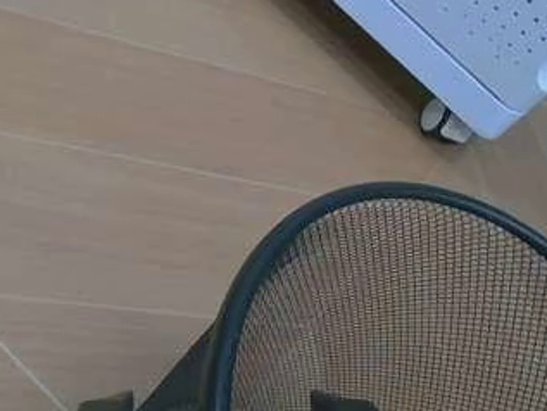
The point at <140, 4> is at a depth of 26.8 inches.
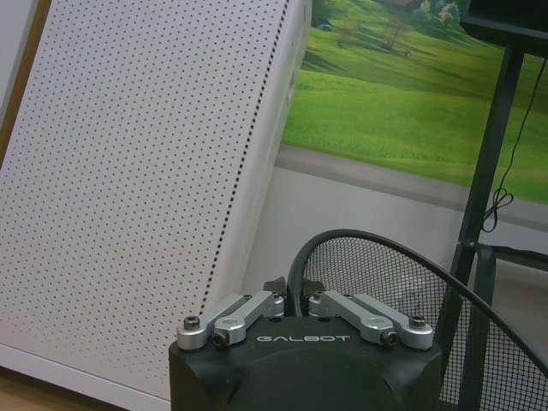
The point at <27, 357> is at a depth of 27.3 inches.
